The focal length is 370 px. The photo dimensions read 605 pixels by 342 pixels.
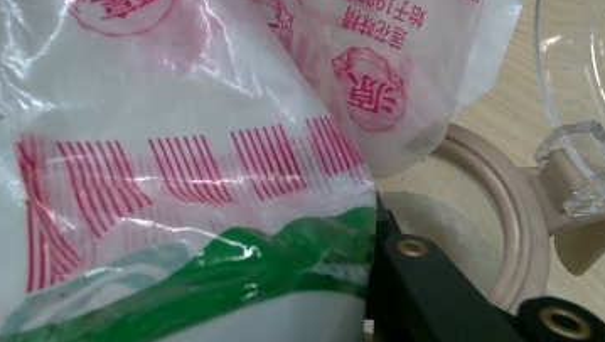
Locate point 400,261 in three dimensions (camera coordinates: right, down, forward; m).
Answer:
(0.018, 0.017, 0.067)

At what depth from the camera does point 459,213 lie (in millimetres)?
194

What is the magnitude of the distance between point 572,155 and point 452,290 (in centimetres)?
5.7

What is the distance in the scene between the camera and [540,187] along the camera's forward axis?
0.087 m

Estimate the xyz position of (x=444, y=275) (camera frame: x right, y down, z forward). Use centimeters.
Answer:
(2.5, 1.8, 6.4)

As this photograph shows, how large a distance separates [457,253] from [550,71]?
13.4 cm

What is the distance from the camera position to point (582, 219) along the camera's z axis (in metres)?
0.096

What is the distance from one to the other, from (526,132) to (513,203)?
147 mm

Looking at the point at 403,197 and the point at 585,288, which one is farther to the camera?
the point at 403,197

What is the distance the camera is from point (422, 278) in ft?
0.206

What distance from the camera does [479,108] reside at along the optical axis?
0.737 feet

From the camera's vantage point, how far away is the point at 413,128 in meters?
0.102

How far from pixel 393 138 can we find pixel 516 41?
200 millimetres

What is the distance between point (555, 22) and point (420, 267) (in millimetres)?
259

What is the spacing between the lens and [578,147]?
0.089 meters

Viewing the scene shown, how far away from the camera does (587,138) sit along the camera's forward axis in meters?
0.087

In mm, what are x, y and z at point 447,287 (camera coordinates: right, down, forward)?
(24, 19, 61)

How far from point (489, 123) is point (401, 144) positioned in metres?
0.142

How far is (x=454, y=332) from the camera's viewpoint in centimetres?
5.0
